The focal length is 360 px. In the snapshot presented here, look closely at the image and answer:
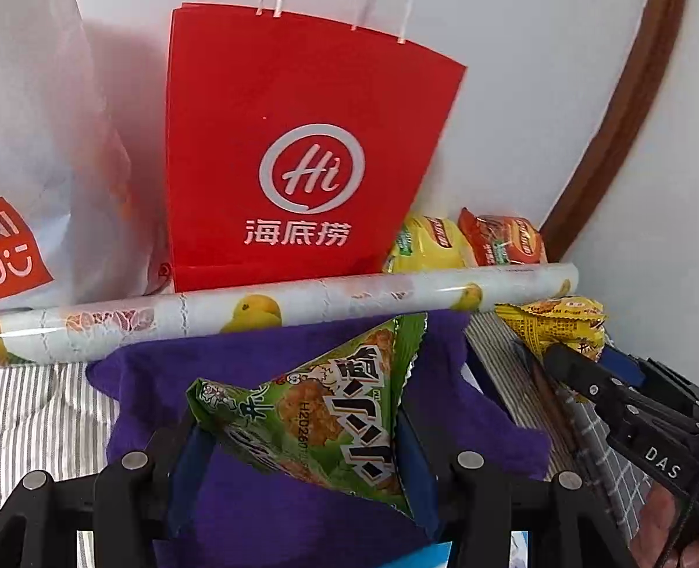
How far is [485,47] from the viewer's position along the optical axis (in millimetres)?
351

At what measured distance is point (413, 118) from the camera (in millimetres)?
267

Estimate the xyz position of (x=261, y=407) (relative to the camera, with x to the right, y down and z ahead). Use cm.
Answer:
(-2.2, 3.2, 8.5)

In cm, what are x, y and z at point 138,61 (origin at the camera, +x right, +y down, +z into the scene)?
(-18.0, -20.6, 23.4)

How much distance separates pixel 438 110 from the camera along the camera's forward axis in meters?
0.269

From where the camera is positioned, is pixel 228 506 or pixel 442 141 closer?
pixel 228 506

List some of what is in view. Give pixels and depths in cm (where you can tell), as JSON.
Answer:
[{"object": "green snack packet", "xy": [320, 414], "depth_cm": 8.8}, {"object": "purple cloth", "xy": [285, 530], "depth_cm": 21.2}, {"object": "red paper bag", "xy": [296, 146], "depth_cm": 25.1}, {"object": "striped bedding", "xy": [0, 420]}, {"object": "printed roll", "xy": [250, 309], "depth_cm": 28.3}]

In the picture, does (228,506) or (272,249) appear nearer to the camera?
(228,506)

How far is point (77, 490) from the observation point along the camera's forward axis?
5.3cm

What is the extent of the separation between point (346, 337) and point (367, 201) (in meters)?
0.127

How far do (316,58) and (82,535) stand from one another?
37.6cm

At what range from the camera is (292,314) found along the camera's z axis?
0.993 ft

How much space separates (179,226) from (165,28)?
18.7 centimetres

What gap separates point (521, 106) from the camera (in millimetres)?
437

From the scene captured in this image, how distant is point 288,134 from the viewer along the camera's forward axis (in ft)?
0.790

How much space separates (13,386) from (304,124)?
33.7 centimetres

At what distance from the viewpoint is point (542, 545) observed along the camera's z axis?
54 millimetres

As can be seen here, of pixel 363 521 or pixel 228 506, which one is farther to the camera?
pixel 363 521
